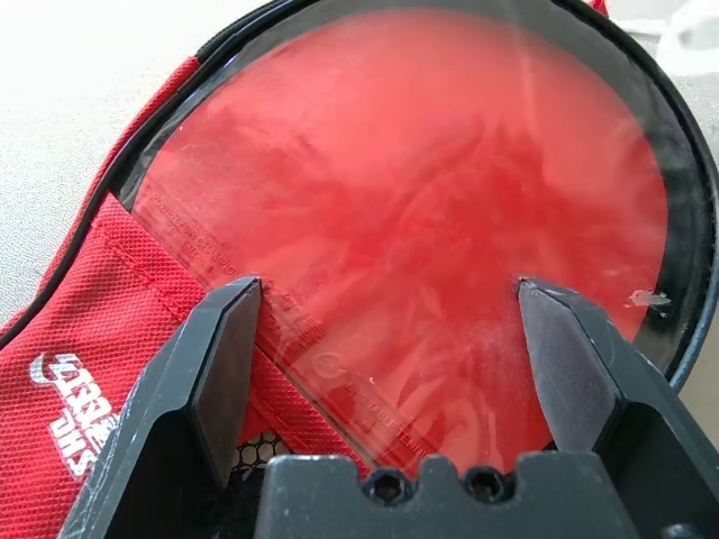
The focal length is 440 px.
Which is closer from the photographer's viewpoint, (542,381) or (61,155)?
(542,381)

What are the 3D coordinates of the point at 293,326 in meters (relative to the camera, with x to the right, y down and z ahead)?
(-0.016, 0.015, 0.118)

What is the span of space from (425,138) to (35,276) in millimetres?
129

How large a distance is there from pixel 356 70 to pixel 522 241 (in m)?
0.080

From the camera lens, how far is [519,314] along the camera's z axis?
0.405 ft

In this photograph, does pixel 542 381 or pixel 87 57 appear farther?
pixel 87 57

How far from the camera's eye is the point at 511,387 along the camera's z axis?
117mm

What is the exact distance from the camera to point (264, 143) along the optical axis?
0.459ft

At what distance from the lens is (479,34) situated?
0.154 metres

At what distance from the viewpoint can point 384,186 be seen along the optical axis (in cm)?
13.6

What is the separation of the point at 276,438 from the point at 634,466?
2.96 inches

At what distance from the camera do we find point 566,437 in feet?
0.300

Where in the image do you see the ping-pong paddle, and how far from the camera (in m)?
[426,237], 0.131 m

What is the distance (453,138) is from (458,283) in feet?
0.161

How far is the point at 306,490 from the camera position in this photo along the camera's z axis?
0.185 feet

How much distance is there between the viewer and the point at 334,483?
0.187 ft

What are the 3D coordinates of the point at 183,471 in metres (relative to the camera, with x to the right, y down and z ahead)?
(-0.029, 0.035, 0.076)
